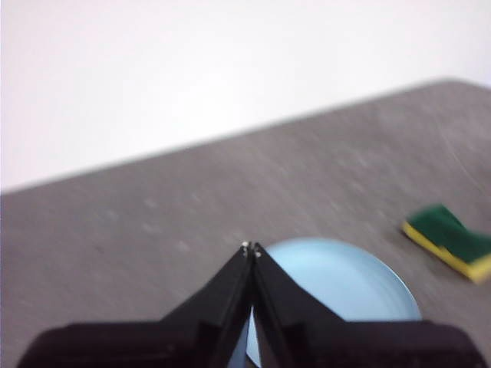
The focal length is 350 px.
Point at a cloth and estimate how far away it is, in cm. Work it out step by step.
Pixel: (453, 241)
Endpoints: (440, 258), (463, 225)
Size in the image = sqrt((463 - 440)**2 + (258 - 225)**2) = 40 px
Real size ~ 5.3 cm
Distance from the camera = focal length * real size / size in the image = 350 * 5.3 / 40 = 46.4 cm
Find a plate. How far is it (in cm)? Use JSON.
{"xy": [345, 291], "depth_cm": 42.2}
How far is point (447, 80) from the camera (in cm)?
106.9
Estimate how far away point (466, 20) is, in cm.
99.6
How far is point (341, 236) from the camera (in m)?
0.514
